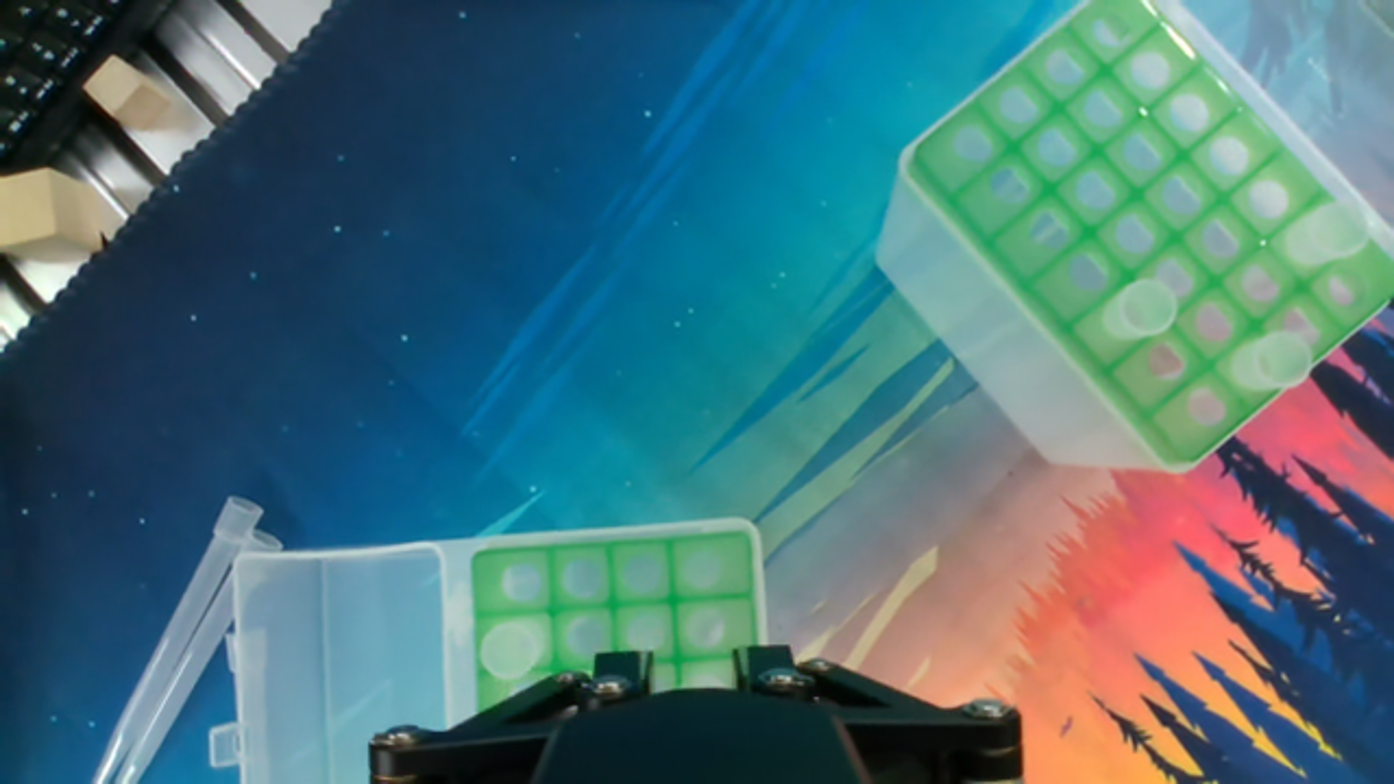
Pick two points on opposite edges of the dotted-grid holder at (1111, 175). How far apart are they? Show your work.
Actual size ≈ 12.0 cm
Edge pixels: (1018, 59), (1298, 378)
Apparent size = √((1298 - 1018)² + (378 - 59)²) = 424 px
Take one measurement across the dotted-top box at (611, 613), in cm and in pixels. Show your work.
Actual size ≈ 8.4 cm
Edge pixels: (475, 626), (761, 599)
Apparent size = √((761 - 475)² + (626 - 599)²) = 287 px
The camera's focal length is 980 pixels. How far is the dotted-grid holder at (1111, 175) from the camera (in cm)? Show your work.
Distance = focal length · actual size / apparent size = 980 · 12.0 / 424 = 27.7 cm
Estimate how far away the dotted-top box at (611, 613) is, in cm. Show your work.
Distance = focal length · actual size / apparent size = 980 · 8.4 / 287 = 28.7 cm
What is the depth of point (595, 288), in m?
0.434
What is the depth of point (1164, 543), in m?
0.409
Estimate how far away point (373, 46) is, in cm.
44.9
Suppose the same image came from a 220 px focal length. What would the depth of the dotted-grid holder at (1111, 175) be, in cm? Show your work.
Distance = focal length · actual size / apparent size = 220 · 12.0 / 424 = 6.2 cm
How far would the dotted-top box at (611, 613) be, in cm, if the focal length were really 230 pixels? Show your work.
Distance = focal length · actual size / apparent size = 230 · 8.4 / 287 = 6.7 cm
